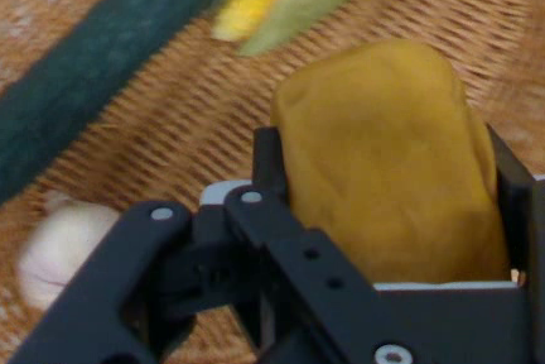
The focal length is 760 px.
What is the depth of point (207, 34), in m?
0.366
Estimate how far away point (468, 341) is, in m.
0.104
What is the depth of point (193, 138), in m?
0.352
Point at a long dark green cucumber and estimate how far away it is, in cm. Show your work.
Location: (99, 67)
Edges: (81, 21), (133, 74)
Apparent span = √((133 - 81)² + (74 - 21)²) = 74 px
Actual span ≈ 3.1 cm
Distance = focal length · actual span / apparent span = 760 · 3.1 / 74 = 31.8 cm
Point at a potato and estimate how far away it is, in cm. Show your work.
Location: (387, 157)
Edges: (288, 191), (493, 150)
Apparent span = √((493 - 288)² + (191 - 150)²) = 209 px
Actual span ≈ 4.6 cm
Distance = focal length · actual span / apparent span = 760 · 4.6 / 209 = 16.7 cm
